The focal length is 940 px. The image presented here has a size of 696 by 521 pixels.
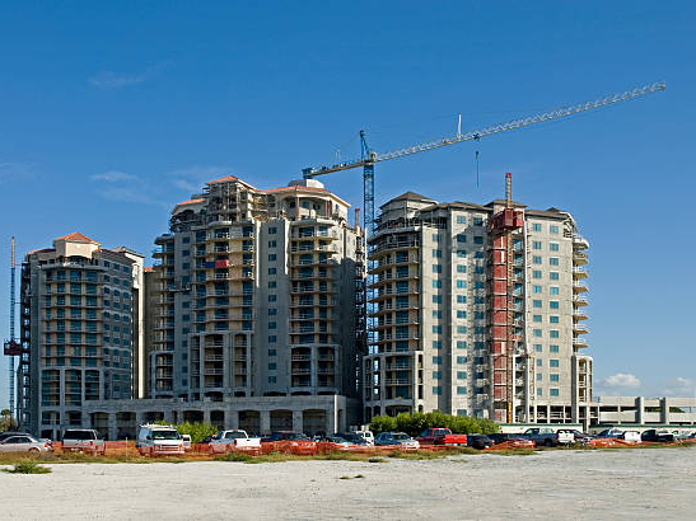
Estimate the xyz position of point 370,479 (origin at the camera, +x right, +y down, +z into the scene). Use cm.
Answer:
(115, 1107, 4756)

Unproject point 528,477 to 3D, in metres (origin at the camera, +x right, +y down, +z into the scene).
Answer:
(9.72, 11.68, 50.89)

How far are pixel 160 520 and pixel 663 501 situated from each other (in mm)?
19805

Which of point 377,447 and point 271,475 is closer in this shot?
point 271,475

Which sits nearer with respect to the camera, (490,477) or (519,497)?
(519,497)

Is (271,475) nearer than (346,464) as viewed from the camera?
Yes

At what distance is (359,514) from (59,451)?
152ft

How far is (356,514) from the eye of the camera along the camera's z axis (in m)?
32.7

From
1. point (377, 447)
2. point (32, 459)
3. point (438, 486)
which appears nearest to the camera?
point (438, 486)

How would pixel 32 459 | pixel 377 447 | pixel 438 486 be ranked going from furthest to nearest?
1. pixel 377 447
2. pixel 32 459
3. pixel 438 486

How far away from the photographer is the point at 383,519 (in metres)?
31.3

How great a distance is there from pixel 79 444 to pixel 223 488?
3530cm

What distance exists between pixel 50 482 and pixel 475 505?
68.1ft

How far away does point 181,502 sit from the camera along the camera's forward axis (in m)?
36.0

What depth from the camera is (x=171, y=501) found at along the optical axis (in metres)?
36.4

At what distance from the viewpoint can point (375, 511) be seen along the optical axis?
109 feet

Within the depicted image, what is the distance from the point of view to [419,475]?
51.3 meters

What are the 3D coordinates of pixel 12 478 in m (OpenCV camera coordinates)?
(-16.78, 10.91, 46.82)

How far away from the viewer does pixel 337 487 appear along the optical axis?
42.8m

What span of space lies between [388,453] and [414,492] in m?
34.4

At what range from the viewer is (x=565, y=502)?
36.7m

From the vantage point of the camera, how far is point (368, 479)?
47.5 metres

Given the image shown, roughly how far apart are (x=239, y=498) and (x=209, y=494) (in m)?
2.13
